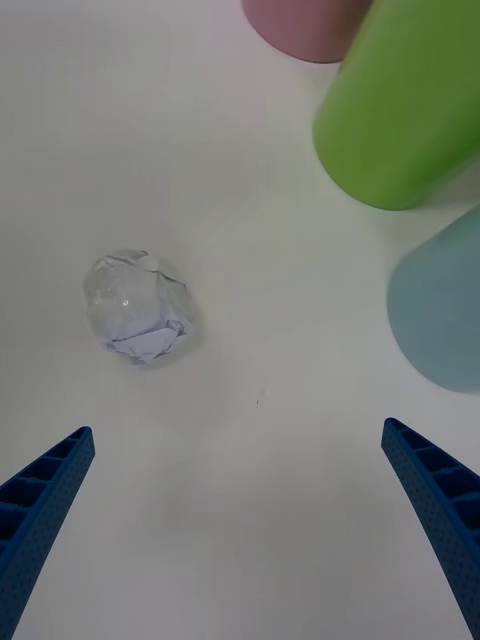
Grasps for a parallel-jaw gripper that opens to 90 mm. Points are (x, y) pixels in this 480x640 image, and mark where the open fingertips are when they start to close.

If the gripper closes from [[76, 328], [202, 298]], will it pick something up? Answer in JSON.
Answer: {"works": true}

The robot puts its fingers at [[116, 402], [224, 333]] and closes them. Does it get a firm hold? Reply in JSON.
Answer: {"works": false, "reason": "misses"}

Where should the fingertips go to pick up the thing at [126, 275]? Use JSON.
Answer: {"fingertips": [[74, 311], [205, 307]]}

